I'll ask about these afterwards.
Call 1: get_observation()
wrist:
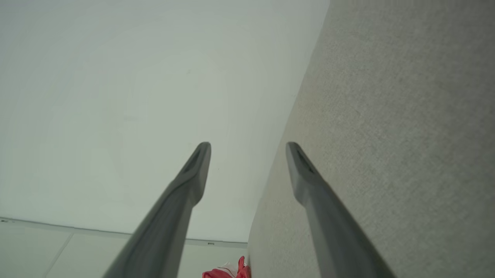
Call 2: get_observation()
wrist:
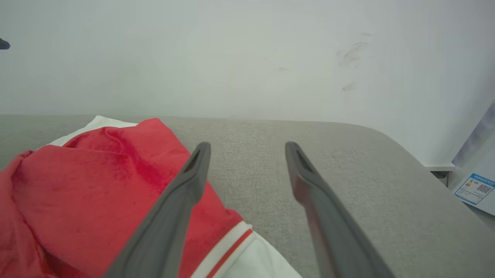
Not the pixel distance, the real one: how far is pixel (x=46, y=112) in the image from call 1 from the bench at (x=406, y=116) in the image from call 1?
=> 102.7 cm
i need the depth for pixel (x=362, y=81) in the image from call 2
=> 53.9 cm
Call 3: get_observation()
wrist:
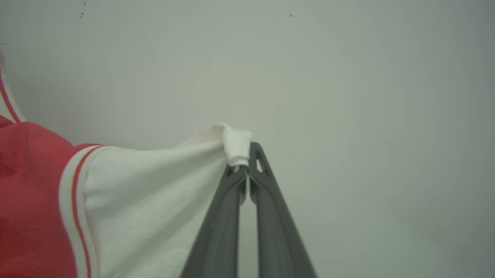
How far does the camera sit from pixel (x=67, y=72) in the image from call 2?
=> 54.1 cm
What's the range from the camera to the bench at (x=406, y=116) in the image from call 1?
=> 14.8 cm
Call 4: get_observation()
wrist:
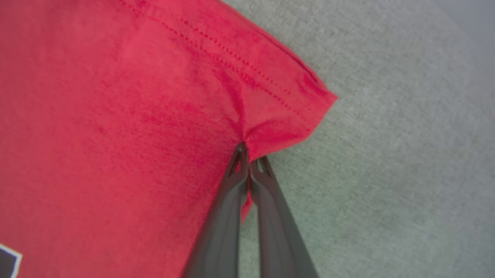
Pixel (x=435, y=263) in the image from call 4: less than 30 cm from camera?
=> Yes
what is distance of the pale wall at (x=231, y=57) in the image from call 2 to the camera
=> 51.6 cm
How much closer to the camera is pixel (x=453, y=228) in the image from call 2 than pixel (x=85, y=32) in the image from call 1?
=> 32.6 cm
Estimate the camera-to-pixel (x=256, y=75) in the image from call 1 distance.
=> 59.5 cm
